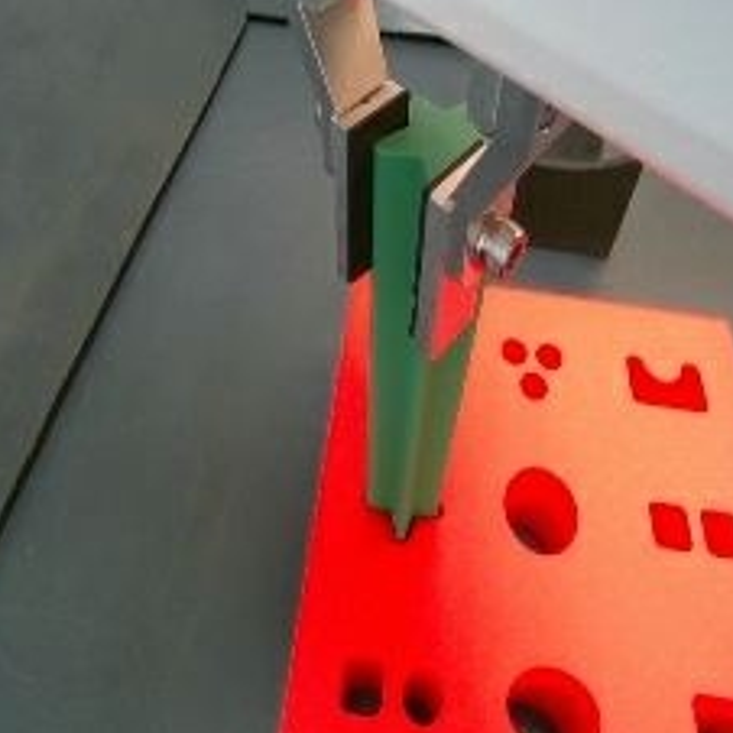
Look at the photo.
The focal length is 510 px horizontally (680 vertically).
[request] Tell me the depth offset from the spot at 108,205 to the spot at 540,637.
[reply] -169 millimeters
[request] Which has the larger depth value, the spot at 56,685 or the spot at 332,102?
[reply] the spot at 56,685
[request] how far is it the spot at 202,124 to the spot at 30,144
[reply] 165 millimeters
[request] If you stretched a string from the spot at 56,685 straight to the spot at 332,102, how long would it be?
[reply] 254 millimeters
